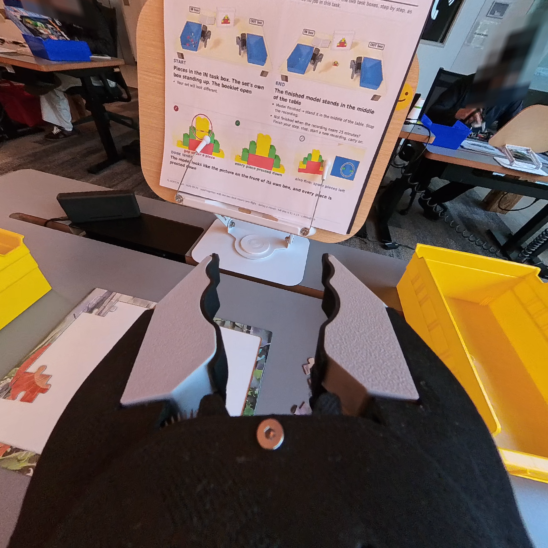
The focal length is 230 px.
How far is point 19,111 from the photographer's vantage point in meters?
2.310

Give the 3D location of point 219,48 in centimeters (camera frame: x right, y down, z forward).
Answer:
(-6.4, -26.4, 26.9)

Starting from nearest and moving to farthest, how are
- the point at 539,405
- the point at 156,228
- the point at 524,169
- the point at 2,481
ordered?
the point at 2,481
the point at 539,405
the point at 156,228
the point at 524,169

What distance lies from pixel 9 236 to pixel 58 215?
0.755ft

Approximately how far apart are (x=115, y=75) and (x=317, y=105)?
2785mm

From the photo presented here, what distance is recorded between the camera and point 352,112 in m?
0.269

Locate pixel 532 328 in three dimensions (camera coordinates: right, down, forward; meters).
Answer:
(0.424, 0.090, 0.377)

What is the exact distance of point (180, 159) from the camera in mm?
327

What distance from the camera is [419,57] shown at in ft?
9.941

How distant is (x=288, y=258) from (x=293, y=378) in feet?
0.788

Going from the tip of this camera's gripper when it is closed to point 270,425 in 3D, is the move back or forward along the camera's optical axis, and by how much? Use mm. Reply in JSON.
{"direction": "back", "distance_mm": 101}

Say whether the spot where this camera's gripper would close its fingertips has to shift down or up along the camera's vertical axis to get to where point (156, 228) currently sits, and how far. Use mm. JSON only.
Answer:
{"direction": "up", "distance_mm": 86}

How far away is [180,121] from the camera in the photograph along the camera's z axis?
0.310 meters

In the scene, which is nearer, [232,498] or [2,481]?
[232,498]

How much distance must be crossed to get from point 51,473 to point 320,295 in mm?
414

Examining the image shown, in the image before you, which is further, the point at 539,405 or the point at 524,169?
the point at 524,169

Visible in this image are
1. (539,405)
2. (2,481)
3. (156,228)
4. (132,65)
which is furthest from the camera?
(132,65)

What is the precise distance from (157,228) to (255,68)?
355mm

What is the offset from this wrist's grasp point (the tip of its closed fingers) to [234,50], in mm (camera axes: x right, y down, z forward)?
(-44, -247, 114)

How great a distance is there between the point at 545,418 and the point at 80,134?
12.056ft

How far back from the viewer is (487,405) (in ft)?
0.736

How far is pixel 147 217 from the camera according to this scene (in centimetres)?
52.0

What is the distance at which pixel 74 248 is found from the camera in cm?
43.1

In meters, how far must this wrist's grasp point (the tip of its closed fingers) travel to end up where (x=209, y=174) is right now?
0.234

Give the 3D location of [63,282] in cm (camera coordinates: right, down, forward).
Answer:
(-34.6, 1.4, 37.8)

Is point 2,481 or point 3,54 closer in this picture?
point 2,481

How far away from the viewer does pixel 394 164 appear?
1.901 metres
